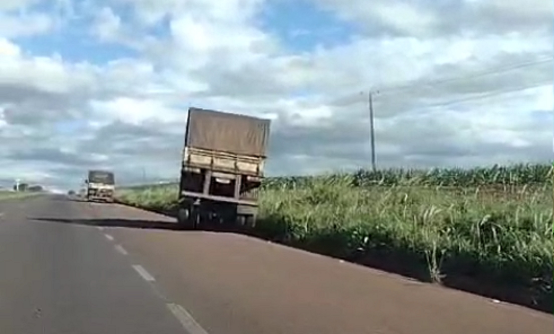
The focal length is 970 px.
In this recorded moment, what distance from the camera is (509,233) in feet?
55.5

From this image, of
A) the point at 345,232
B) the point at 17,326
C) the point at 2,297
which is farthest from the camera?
the point at 345,232

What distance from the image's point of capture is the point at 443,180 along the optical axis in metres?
43.5

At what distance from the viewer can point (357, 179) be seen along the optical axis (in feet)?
133

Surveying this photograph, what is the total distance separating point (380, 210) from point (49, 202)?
187 ft

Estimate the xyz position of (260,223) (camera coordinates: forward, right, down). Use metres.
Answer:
(32.84, -0.54, 1.89)

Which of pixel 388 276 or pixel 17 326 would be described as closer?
pixel 17 326

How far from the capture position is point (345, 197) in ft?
107

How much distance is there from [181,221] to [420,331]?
953 inches

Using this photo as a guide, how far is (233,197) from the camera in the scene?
1208 inches

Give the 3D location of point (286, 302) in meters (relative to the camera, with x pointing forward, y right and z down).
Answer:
(12.73, 0.12, 1.77)

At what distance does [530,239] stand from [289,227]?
44.2ft

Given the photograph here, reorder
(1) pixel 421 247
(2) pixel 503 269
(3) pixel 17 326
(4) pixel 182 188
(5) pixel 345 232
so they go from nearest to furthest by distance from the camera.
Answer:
(3) pixel 17 326 → (2) pixel 503 269 → (1) pixel 421 247 → (5) pixel 345 232 → (4) pixel 182 188

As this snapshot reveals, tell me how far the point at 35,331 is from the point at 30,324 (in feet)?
1.70

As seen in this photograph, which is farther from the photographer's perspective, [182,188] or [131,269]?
[182,188]

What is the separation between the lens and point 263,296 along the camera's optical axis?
1342cm

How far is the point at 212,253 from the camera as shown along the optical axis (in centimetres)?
2150

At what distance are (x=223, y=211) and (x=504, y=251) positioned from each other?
16908mm

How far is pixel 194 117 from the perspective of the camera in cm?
3194

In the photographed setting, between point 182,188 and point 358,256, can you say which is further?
point 182,188

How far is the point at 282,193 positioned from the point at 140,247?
646 inches

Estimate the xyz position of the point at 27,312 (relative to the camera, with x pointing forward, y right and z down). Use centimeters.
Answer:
(1145, -293, 171)

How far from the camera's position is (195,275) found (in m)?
16.3
